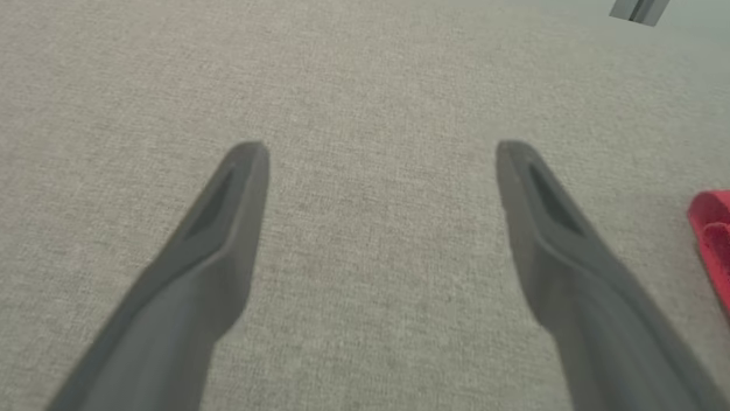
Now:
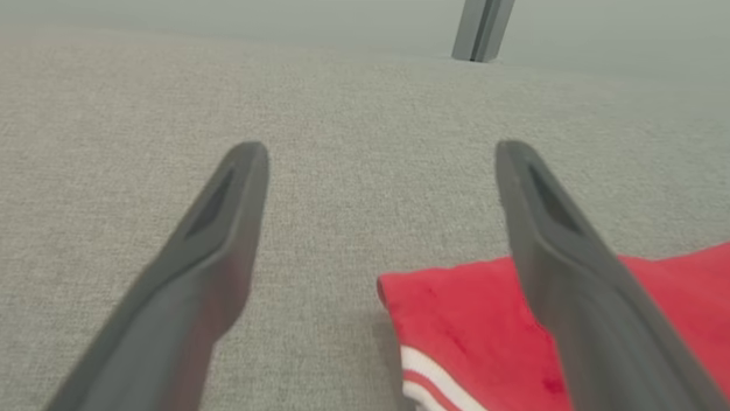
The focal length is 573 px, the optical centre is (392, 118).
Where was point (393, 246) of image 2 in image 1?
[588, 159]
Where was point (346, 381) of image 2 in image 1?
hidden
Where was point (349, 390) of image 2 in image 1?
hidden
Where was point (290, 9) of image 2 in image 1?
out of view
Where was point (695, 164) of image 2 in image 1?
out of view
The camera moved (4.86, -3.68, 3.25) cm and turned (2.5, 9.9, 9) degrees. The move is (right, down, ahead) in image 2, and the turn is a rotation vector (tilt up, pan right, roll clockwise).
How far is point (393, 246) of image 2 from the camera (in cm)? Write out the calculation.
In image 1: (588, 159)
Lens distortion: small
Corrected for the turn = (588, 159) rotated by (-2.5, -9.9, -9) degrees = (489, 159)
Disparity in x = 489 - 393 = 96 px
Pixels from centre = 489 - 392 = 97 px
Depth = (focal length × move right - pixels from centre × move ahead) / disparity = (573 × 4.86 - 97 × 3.25) / 96 = (2784.78 - 315.25) / 96 = 2469.53 / 96 = 25.7 cm
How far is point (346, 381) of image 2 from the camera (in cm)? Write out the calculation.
In image 1: hidden, so can't triangulate
Estimated depth ≈ 19.9 cm
